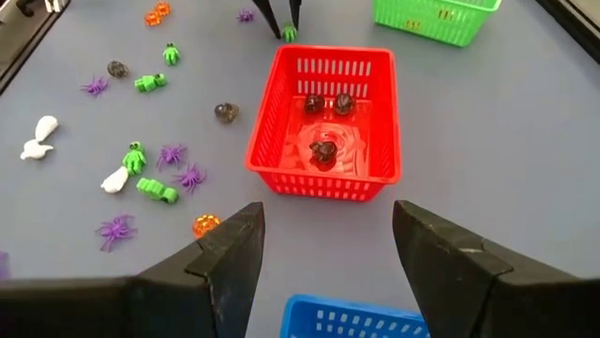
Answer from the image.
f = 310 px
Aligning the claw with the green basket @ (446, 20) in the gripper frame takes 6.5 inches right and 3.7 inches up.
Aligning the claw with the small purple plastic spider @ (115, 230) in the gripper frame takes 6.5 inches left and 3.3 inches down.
The approach-axis offset between the TCP and the small purple plastic spider @ (115, 230) is 5.0 inches.
Looking through the camera, the green basket is about 14.1 inches away.
